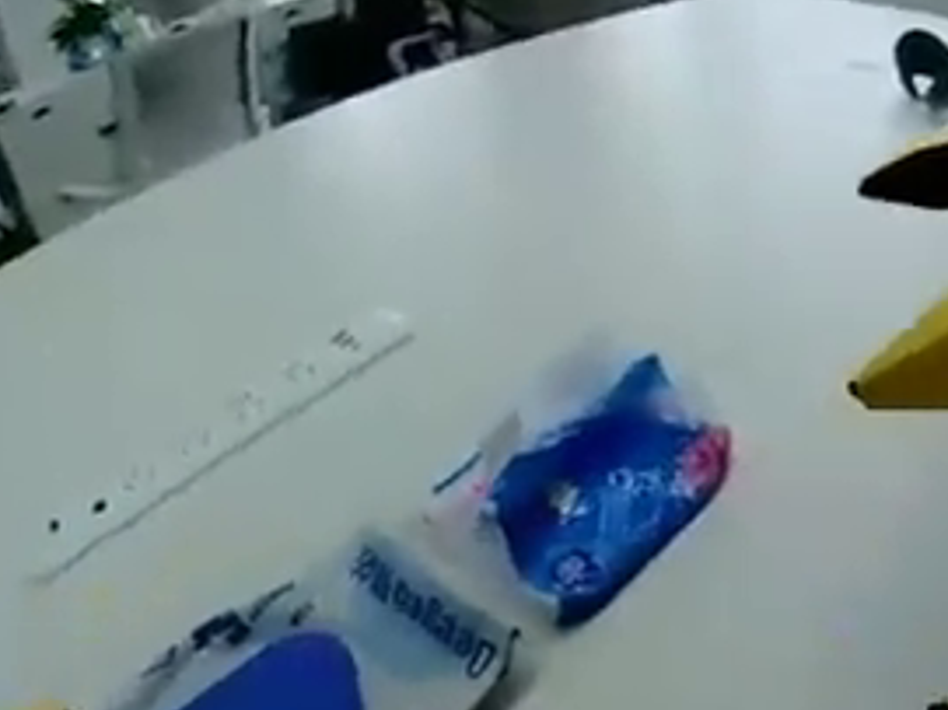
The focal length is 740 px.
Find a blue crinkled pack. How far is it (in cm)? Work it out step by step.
Position in the image: (585, 505)
Edges: (552, 432), (661, 546)
Size in the image = √((661 - 552)² + (546 - 432)²) = 158 px
True size ≈ 7.2 cm
Distance = focal length × true size / size in the image = 740 × 7.2 / 158 = 33.7 cm
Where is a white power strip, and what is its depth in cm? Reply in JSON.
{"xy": [376, 334], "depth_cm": 50.1}
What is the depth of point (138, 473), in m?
0.423
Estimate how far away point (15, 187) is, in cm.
237.8
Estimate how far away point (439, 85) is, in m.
1.027
